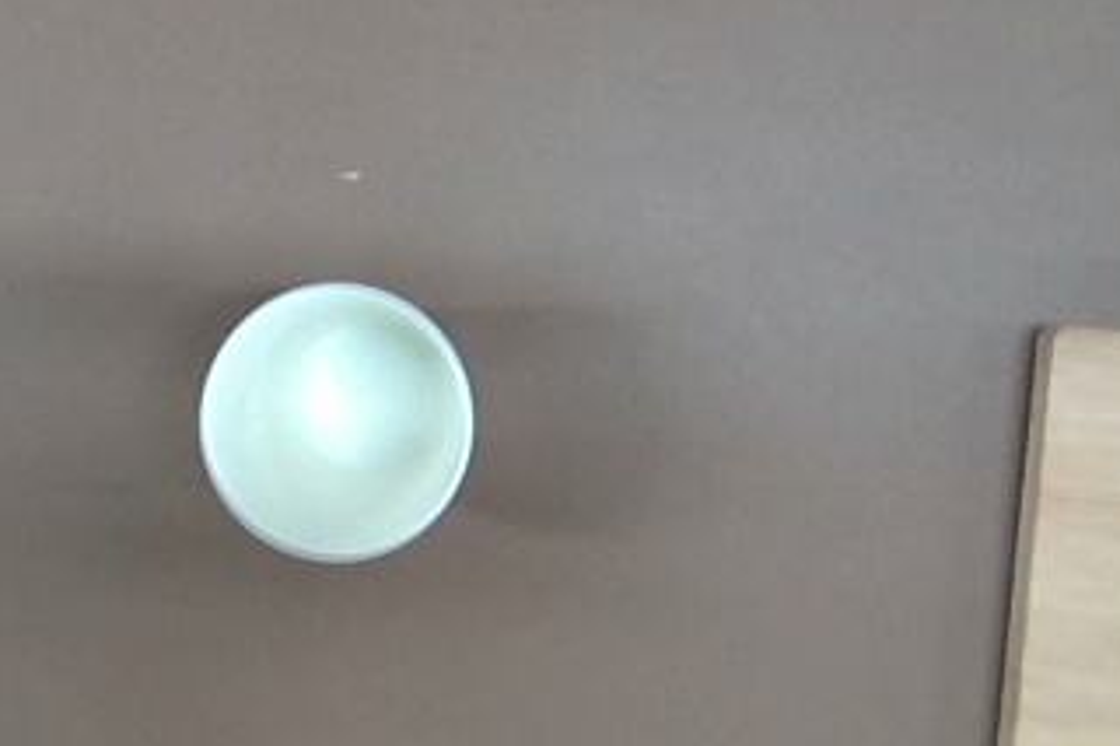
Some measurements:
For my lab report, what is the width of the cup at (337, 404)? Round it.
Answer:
9 cm
